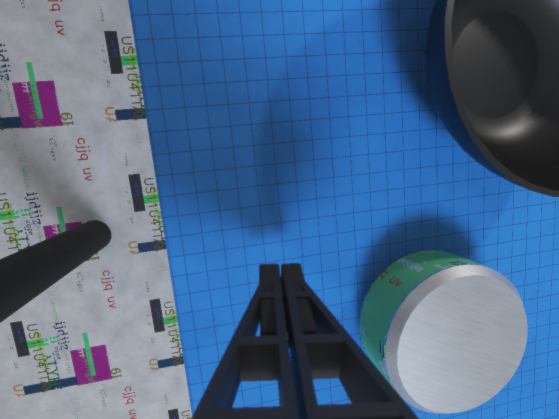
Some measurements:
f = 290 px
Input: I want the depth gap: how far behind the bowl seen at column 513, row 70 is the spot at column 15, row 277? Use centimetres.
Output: 26.5 centimetres
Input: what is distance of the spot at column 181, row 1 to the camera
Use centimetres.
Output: 13.3 centimetres
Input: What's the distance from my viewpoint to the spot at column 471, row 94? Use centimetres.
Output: 17.0 centimetres
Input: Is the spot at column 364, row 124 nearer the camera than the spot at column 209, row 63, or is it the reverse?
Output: the spot at column 209, row 63
